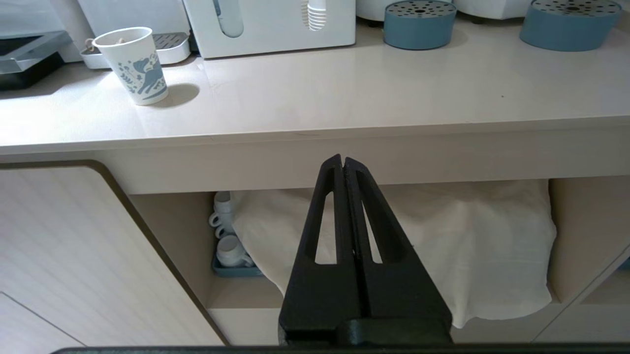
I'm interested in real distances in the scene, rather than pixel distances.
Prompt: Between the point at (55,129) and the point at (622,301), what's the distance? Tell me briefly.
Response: Best guess: 111.8 centimetres.

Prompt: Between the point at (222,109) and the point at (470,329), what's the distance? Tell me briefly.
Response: Best guess: 76.5 centimetres.

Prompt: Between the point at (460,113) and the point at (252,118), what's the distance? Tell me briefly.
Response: Best guess: 26.5 centimetres.

